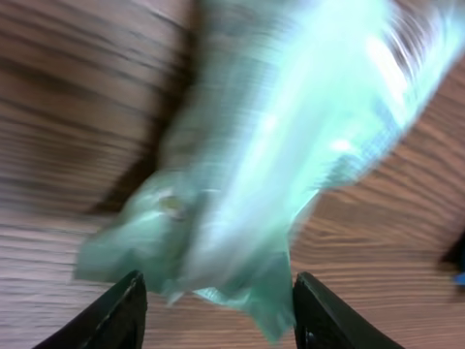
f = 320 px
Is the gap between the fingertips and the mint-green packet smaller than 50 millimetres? Yes.
